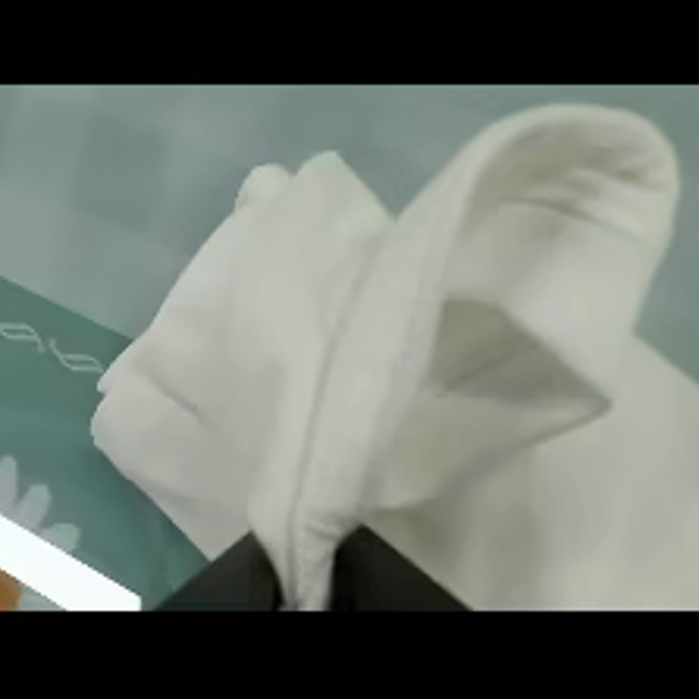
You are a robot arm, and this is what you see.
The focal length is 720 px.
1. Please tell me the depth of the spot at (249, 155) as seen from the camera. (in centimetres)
28.1 centimetres
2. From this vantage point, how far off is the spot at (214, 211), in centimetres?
28.6 centimetres
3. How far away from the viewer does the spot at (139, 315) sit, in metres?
0.300 metres
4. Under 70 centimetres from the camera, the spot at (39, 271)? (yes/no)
yes
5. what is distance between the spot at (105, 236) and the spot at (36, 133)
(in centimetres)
6.1 centimetres
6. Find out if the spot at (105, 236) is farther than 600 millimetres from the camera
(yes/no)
no
